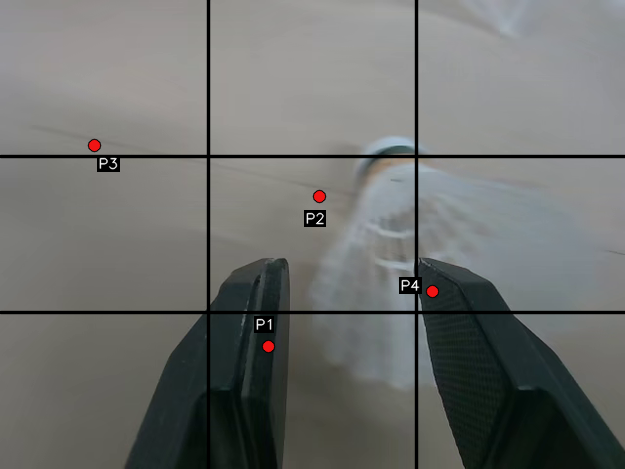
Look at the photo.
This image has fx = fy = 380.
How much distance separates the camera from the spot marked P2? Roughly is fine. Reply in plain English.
136 mm, roughly.
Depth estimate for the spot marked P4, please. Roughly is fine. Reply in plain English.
It's 90 mm away.
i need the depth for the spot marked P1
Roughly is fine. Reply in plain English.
I'd say 66 mm.
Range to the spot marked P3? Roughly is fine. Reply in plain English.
Somewhere near 132 mm.
